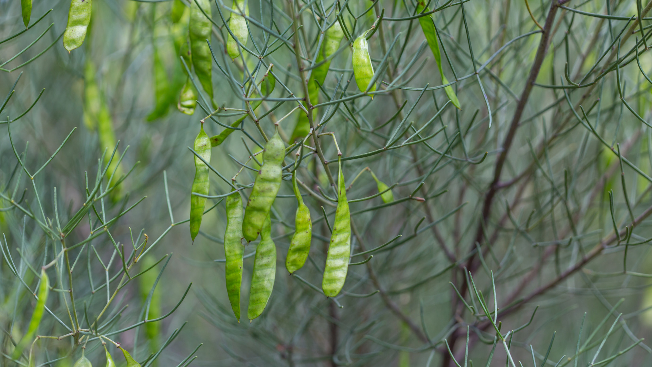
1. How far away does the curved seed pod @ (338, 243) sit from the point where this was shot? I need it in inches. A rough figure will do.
11 inches.
